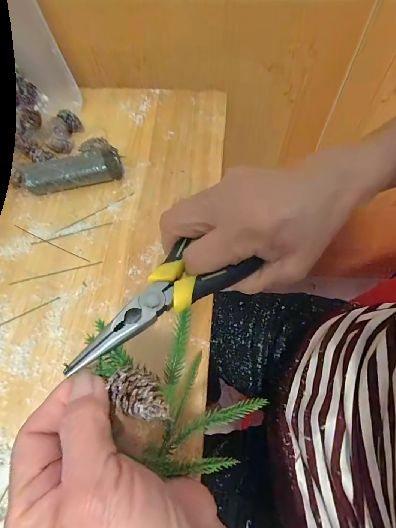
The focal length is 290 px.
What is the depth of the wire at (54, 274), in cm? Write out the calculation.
Endpoints: (8, 284), (102, 261)
Actual size ≈ 9.7 cm
Apparent size = √((102 − 8)² + (284 − 261)²) = 97 px
Distance from the camera = focal length × actual size / apparent size = 290 × 9.7 / 97 = 29.0 cm
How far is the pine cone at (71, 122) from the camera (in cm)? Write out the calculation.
Endpoints: (61, 109), (79, 132)
Actual size ≈ 3.8 cm
Apparent size = √((79 − 61)² + (132 − 109)²) = 29 px
Distance from the camera = focal length × actual size / apparent size = 290 × 3.8 / 29 = 38.0 cm
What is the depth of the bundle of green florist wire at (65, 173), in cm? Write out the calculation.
Endpoints: (21, 182), (121, 162)
Actual size ≈ 11.8 cm
Apparent size = √((121 − 21)² + (182 − 162)²) = 102 px
Distance from the camera = focal length × actual size / apparent size = 290 × 11.8 / 102 = 33.5 cm
